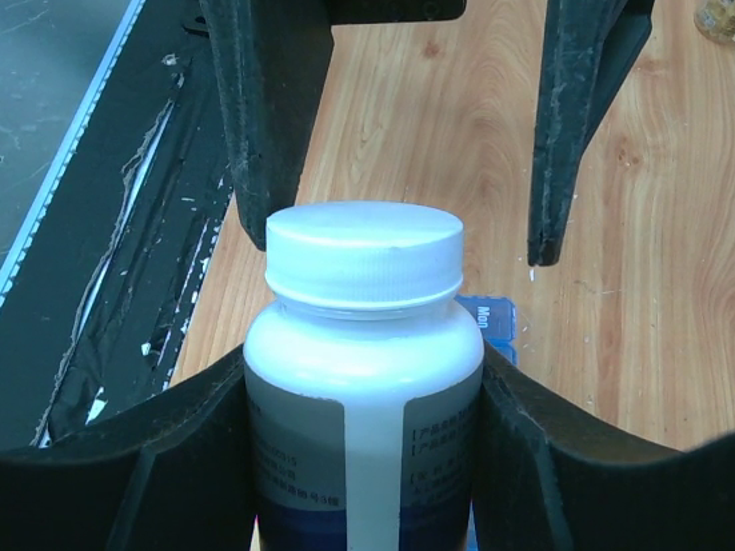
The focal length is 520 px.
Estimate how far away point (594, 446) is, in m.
0.071
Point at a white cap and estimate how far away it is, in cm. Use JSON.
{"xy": [348, 256], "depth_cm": 8.6}
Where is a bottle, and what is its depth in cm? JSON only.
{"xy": [363, 356], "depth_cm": 8.8}
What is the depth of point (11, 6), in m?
0.401
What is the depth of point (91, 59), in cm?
38.9
